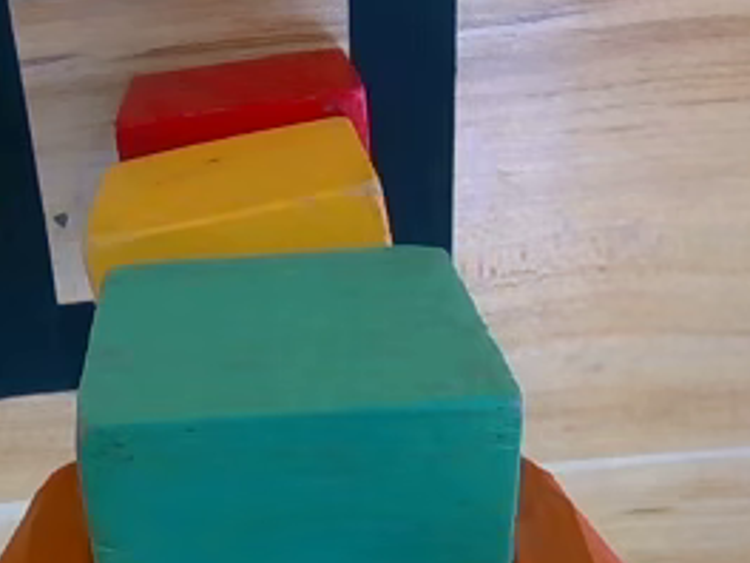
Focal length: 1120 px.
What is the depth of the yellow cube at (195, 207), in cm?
15.1
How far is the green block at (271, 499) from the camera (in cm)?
10.2
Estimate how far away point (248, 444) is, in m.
0.099
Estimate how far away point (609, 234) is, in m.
0.227
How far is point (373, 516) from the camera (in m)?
0.103
